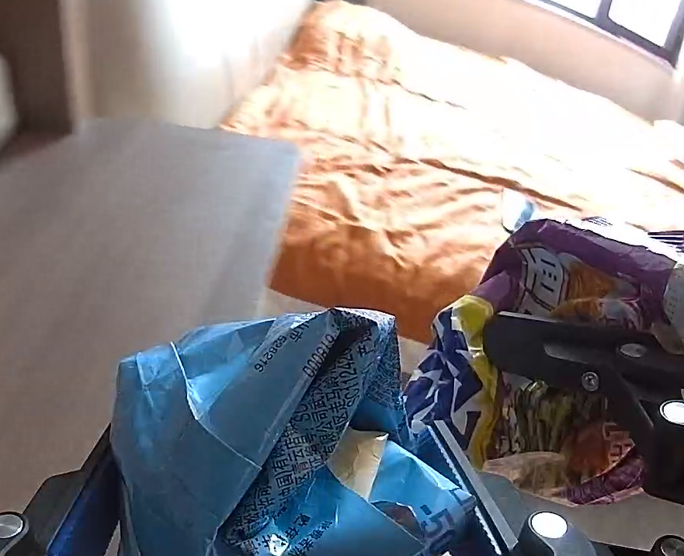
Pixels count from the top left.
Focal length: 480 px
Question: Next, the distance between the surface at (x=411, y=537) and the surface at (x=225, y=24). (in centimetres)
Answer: approx. 91.3 cm

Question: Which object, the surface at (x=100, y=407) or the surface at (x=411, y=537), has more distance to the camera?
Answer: the surface at (x=100, y=407)

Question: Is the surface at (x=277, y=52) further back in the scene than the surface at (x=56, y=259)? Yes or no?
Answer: yes

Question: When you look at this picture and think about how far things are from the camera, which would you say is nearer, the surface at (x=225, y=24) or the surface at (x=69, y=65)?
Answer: the surface at (x=69, y=65)

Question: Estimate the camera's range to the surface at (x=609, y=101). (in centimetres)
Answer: approx. 201.8 cm

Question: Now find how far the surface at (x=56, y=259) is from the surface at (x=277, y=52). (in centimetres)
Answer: approx. 118.8 cm

